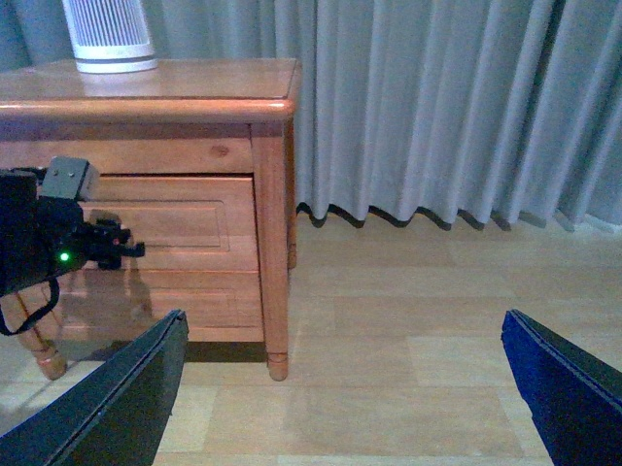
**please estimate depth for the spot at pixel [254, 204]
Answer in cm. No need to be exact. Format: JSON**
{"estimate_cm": 51}

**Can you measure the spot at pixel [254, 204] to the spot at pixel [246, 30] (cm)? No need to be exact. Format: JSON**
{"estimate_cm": 59}

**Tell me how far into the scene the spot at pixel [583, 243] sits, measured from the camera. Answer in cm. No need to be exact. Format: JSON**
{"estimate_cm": 116}

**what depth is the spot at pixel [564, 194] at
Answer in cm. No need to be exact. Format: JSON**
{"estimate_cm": 124}

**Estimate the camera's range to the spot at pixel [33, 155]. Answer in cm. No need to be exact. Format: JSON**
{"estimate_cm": 47}

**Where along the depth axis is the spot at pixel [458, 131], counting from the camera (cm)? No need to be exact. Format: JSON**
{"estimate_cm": 109}

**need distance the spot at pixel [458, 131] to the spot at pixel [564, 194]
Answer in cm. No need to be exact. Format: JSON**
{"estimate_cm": 46}

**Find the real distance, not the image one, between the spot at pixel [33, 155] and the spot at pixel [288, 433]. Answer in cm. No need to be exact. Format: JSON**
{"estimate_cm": 54}

